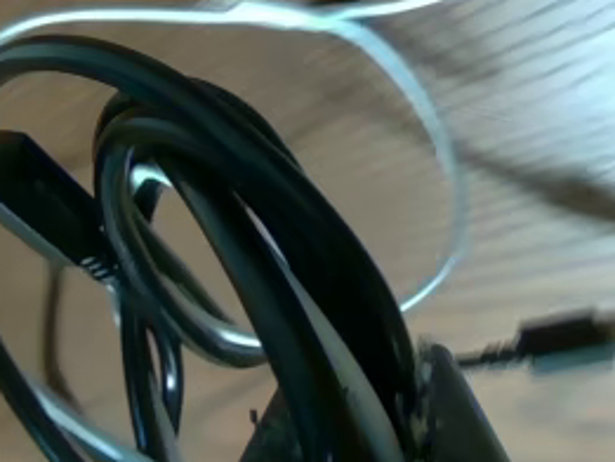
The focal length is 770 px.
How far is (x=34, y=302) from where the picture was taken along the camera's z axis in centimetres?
36.6

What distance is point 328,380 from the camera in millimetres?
83

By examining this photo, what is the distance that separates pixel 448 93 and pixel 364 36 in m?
0.026

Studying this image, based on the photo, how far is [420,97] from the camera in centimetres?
19.4

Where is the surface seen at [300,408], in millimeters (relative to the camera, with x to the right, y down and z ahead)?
(-1, 18, 81)

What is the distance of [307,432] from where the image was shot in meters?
0.078

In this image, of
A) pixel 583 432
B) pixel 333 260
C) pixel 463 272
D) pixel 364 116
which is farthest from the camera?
pixel 583 432

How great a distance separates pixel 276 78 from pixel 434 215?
0.060 metres

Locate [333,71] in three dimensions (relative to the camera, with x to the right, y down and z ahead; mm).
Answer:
(7, -42, 200)

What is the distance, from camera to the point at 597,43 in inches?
6.49

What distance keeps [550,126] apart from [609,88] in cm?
1.8

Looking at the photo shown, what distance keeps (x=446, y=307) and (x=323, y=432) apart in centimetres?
17.3

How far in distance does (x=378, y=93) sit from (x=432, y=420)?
133 millimetres

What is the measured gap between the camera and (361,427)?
0.263 ft

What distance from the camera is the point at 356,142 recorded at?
0.214 m

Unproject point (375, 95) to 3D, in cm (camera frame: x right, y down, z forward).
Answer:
(1.8, -3.6, 20.0)

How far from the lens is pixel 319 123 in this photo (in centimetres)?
21.5

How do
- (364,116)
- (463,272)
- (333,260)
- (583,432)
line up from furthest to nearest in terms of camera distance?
(583,432) → (463,272) → (364,116) → (333,260)

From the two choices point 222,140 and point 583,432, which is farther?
point 583,432

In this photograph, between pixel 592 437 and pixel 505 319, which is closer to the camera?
pixel 505 319

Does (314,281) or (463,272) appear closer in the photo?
(314,281)

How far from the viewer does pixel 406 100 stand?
0.645 ft

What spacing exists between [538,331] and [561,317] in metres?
0.011
